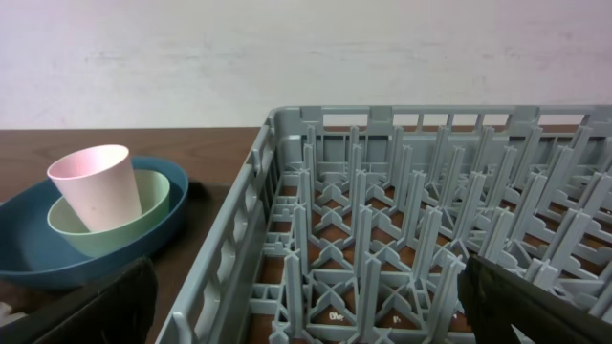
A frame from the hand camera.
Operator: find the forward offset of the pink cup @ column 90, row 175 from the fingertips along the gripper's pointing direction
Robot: About 189 mm, forward only.
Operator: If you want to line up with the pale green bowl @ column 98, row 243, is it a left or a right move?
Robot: left
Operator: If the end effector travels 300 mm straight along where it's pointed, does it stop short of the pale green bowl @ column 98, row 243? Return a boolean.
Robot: False
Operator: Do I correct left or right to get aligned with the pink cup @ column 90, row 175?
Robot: Left, no doubt.
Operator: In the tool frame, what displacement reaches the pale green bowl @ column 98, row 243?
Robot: The gripper should go 194 mm to the left, 112 mm down and 162 mm forward.
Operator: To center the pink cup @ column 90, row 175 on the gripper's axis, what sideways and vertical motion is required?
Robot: The in-plane displacement from the gripper axis to the pink cup @ column 90, row 175 amounts to 202 mm to the left and 54 mm down.
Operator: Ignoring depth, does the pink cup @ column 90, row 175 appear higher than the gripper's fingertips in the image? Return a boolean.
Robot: True.
